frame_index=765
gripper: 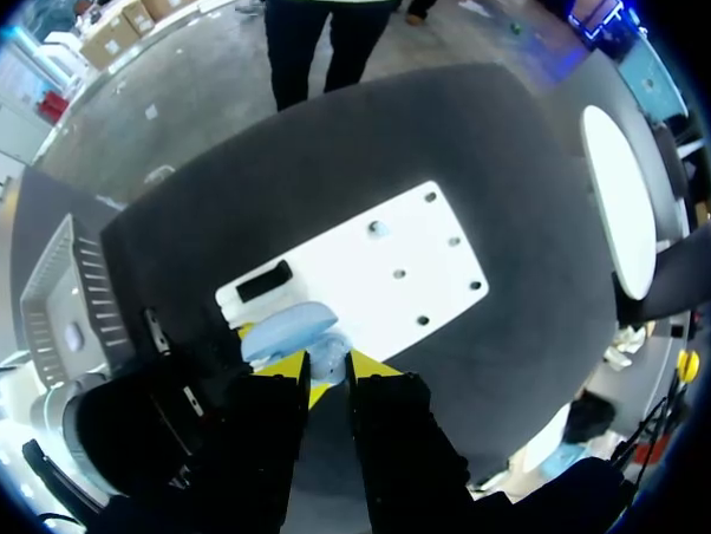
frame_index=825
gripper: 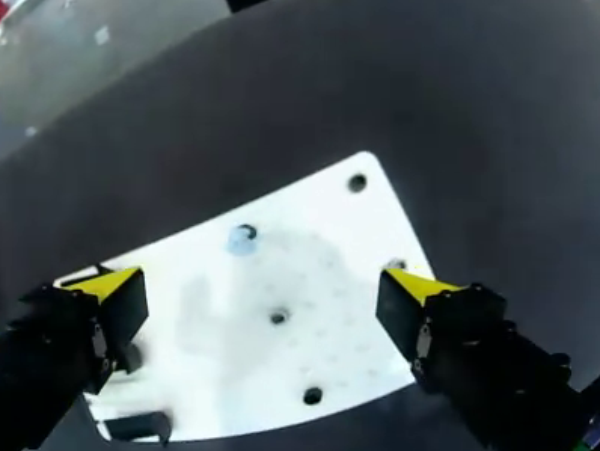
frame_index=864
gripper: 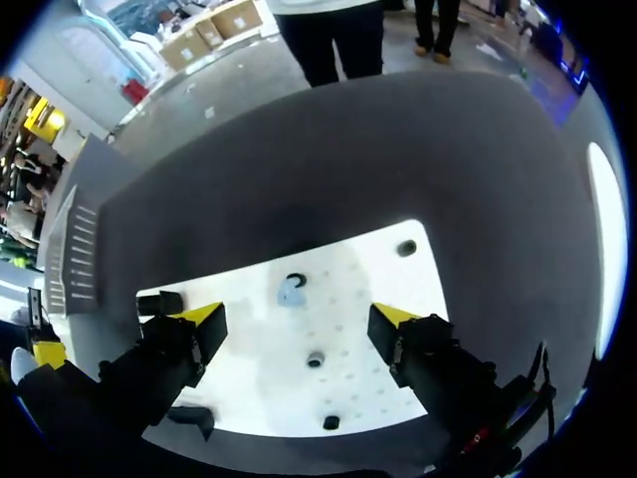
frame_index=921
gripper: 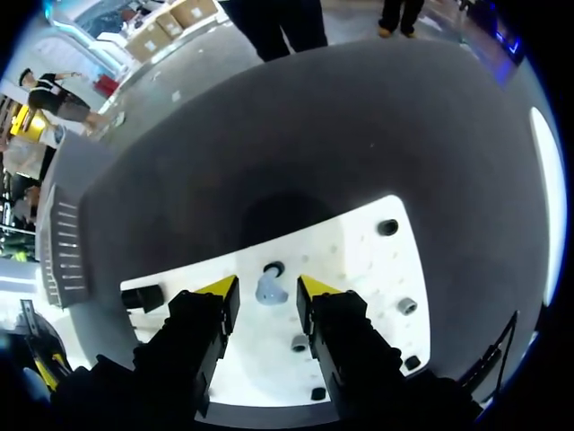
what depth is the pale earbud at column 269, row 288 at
9.7 centimetres
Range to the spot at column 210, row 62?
127.2 centimetres
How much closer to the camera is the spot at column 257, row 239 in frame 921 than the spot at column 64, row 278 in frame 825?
9.8 centimetres
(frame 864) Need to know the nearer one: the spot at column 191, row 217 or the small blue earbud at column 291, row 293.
The small blue earbud at column 291, row 293
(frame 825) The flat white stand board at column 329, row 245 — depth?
20.5 centimetres
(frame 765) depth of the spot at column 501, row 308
28.8 centimetres
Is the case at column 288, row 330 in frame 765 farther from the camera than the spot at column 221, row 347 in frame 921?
Yep
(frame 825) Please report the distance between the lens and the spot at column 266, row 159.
22.7 centimetres
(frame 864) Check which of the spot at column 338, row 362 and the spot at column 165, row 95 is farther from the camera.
The spot at column 165, row 95
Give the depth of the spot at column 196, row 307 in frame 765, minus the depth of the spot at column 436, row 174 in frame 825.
4.7 centimetres
